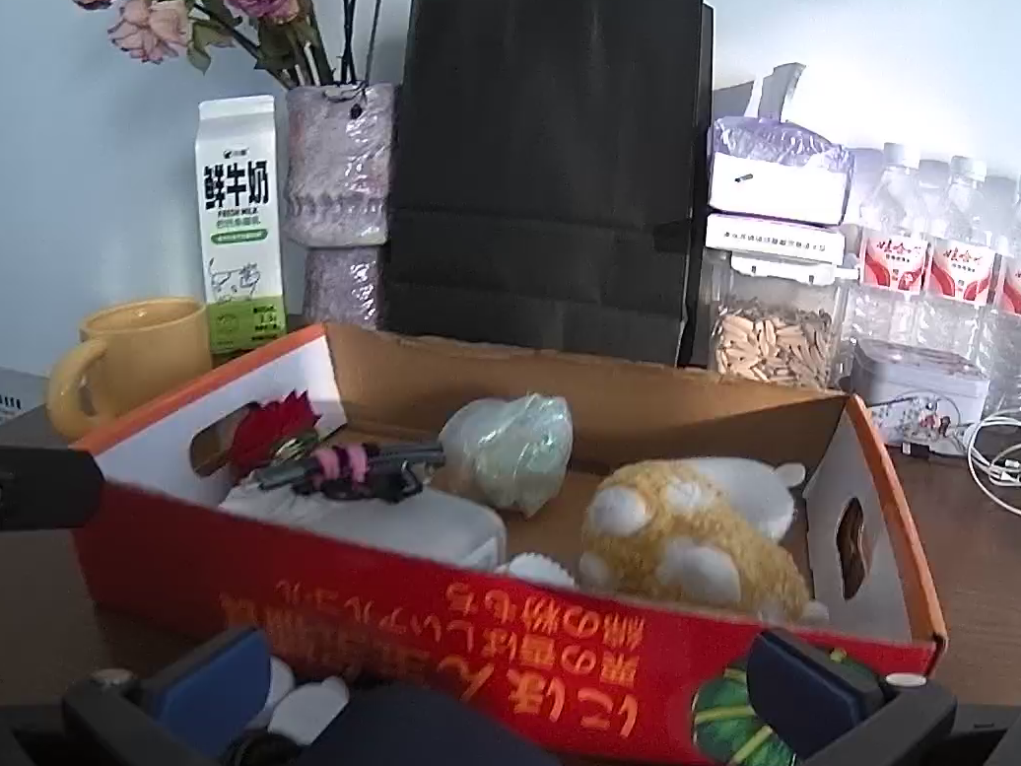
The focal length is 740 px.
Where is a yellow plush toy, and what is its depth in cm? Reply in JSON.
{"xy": [678, 533], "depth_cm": 28.0}
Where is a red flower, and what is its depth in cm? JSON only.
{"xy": [274, 430], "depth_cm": 35.3}
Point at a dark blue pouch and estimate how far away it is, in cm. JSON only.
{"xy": [422, 755], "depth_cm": 17.6}
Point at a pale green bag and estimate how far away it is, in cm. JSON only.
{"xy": [510, 445], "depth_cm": 35.7}
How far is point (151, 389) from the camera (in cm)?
45.2
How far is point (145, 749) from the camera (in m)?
0.069
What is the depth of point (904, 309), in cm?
54.1
